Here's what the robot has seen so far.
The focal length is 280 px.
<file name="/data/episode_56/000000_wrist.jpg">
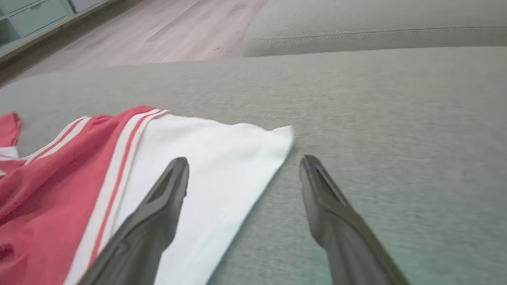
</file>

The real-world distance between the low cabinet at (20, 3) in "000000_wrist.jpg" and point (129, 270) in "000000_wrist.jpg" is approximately 2.30 metres.
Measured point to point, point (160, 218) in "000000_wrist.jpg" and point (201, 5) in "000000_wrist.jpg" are 2.29 metres apart.
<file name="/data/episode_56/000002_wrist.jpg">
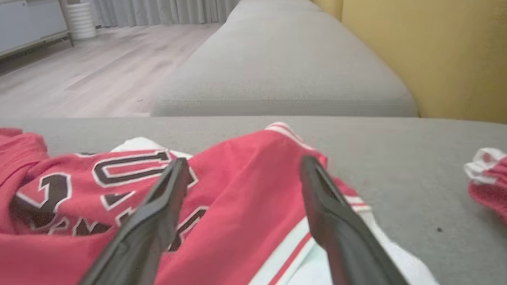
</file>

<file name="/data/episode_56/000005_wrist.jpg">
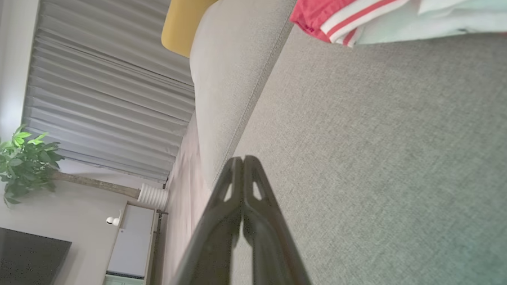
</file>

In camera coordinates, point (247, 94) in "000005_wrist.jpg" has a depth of 0.58 metres.
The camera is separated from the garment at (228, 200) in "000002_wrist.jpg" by 0.18 metres.
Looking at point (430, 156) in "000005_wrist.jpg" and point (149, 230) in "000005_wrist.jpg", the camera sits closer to point (430, 156) in "000005_wrist.jpg".
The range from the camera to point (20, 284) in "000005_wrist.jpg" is 2.06 metres.
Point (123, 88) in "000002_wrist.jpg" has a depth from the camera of 1.58 metres.
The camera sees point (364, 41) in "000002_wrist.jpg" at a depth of 1.00 metres.
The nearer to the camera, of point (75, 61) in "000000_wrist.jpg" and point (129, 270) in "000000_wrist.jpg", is point (129, 270) in "000000_wrist.jpg".
